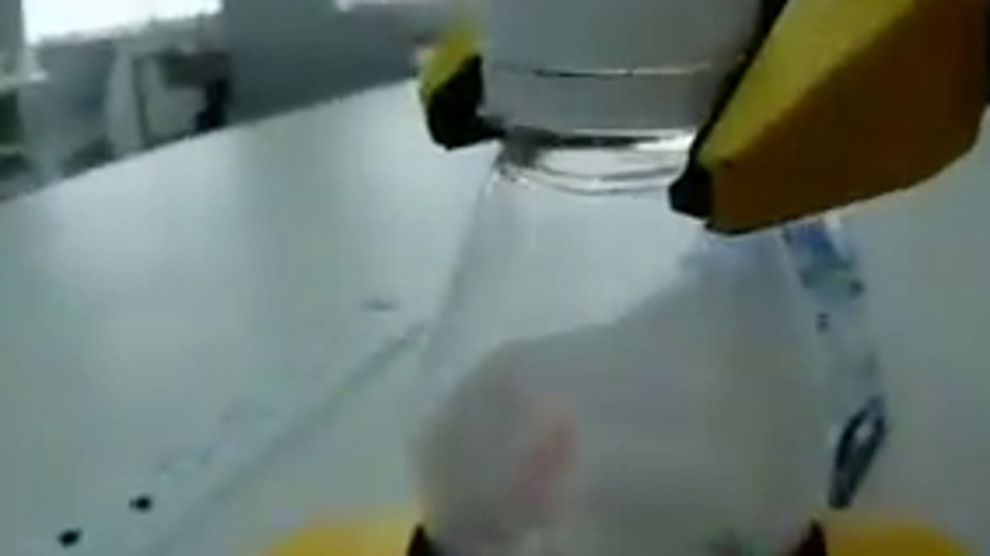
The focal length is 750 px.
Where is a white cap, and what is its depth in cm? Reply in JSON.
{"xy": [613, 29], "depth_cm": 6.9}
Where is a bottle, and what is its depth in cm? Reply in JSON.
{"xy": [620, 449], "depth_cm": 7.8}
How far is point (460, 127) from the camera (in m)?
0.085
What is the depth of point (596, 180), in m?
0.076
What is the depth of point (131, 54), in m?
2.381
